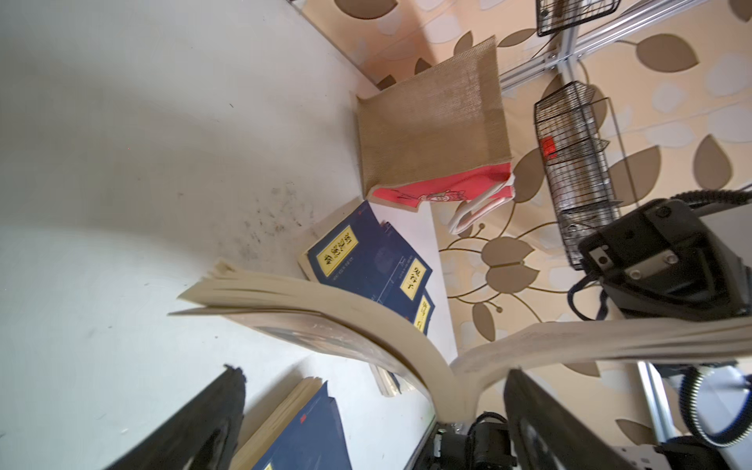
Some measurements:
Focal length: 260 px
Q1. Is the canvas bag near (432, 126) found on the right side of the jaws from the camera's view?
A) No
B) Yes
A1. B)

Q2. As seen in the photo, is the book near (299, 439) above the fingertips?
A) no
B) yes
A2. A)

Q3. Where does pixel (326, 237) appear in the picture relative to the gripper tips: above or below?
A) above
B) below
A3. A)

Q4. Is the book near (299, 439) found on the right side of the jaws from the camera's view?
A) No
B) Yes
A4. A)

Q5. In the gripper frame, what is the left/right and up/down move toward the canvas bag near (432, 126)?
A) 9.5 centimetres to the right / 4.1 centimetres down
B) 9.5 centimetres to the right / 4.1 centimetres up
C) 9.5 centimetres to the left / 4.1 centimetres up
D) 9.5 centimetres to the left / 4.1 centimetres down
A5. B)

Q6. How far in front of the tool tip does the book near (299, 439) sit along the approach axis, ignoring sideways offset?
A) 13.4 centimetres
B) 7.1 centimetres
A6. B)

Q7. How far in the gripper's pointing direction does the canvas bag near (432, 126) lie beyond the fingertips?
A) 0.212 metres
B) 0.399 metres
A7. B)

